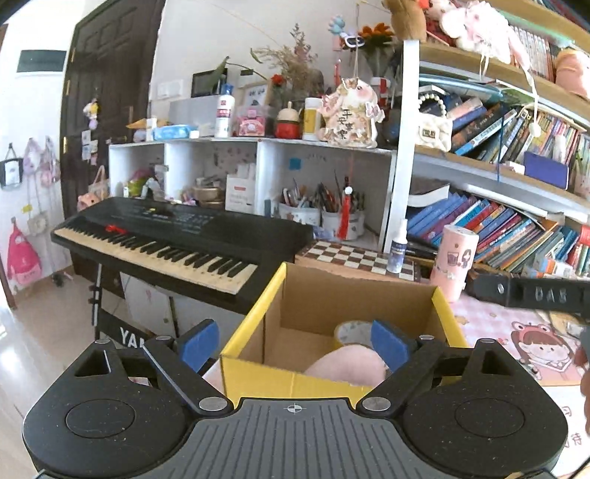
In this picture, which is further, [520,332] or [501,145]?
[501,145]

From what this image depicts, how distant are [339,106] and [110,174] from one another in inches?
40.89

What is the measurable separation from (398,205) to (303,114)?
0.369 m

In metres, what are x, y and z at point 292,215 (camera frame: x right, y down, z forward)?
(-0.009, -0.076, 0.892)

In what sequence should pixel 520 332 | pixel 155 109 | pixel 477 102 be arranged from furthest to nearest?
pixel 155 109, pixel 477 102, pixel 520 332

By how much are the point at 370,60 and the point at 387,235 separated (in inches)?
22.77

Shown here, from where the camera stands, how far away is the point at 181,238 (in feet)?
2.295

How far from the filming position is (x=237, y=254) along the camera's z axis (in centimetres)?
65.2

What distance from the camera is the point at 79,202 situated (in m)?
1.296

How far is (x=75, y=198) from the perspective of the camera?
160.9 cm

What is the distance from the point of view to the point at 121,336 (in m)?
0.905

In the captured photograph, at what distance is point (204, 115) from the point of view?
39.46 inches

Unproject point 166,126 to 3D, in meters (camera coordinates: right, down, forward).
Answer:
(-0.490, -0.436, 0.923)

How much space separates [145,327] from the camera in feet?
3.989

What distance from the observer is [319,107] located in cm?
68.5

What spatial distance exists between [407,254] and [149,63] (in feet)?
4.925

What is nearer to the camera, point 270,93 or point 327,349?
point 327,349

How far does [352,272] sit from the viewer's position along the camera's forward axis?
22.95 inches

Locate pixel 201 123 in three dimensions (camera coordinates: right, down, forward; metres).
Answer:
(-0.377, -0.474, 1.019)

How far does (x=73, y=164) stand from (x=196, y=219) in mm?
1634

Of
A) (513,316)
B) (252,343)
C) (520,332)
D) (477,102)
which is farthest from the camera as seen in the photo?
(477,102)

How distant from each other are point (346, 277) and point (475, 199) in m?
0.529

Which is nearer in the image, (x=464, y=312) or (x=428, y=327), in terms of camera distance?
(x=428, y=327)
